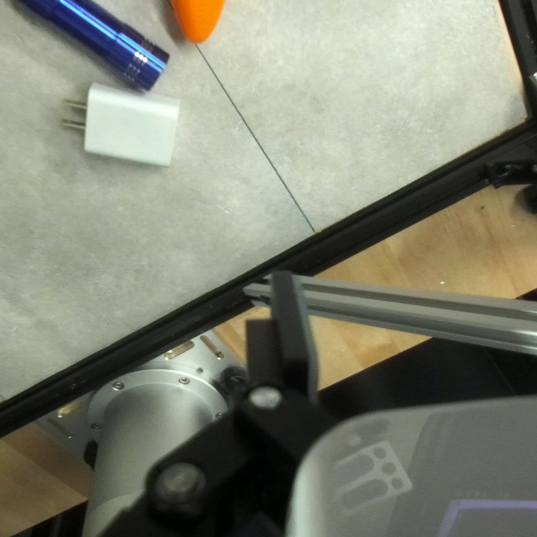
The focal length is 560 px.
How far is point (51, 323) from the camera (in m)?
0.434
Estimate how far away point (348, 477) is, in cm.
7.3
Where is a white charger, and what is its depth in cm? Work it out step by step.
Pixel: (128, 126)
Edge pixels: (113, 156), (124, 91)
Size in the image = √((124 − 113)² + (156 − 91)²) = 66 px
True size ≈ 3.8 cm
Distance = focal length × true size / size in the image = 560 × 3.8 / 66 = 32.2 cm
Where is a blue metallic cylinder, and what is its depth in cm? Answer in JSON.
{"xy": [124, 61], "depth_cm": 30.9}
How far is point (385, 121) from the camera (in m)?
0.361
